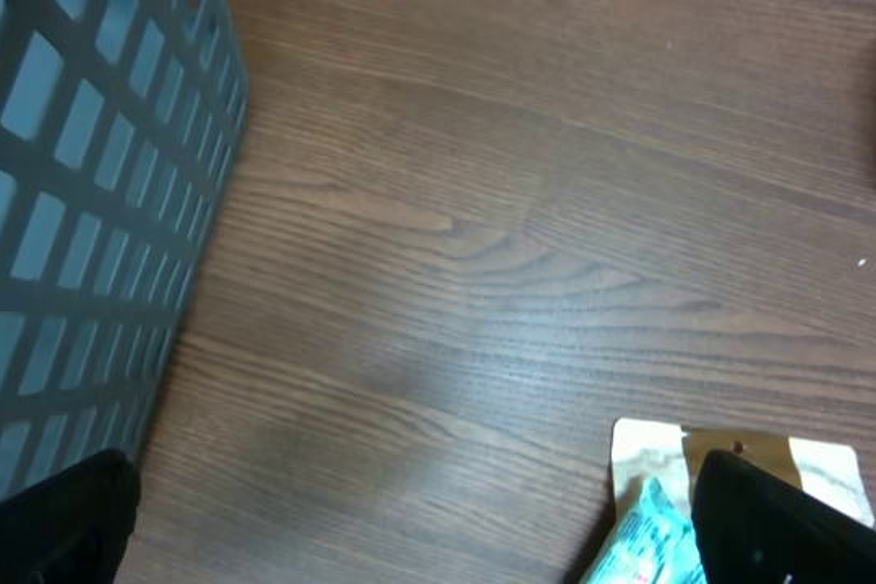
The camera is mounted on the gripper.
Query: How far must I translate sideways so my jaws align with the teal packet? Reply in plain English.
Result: 14 centimetres right, roughly.
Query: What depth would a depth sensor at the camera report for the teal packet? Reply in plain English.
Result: 30 centimetres or so.
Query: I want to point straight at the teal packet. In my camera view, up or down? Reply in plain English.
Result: Down, as the camera sees it.
